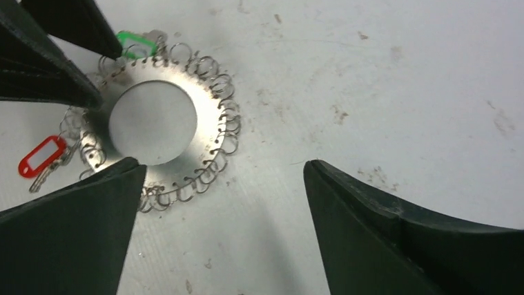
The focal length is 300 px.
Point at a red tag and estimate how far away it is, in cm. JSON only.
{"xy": [49, 150], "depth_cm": 28.5}
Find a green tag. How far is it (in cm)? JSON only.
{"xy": [139, 46], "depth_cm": 31.6}
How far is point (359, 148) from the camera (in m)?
0.284
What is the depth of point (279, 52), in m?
0.314
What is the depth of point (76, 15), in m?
0.221
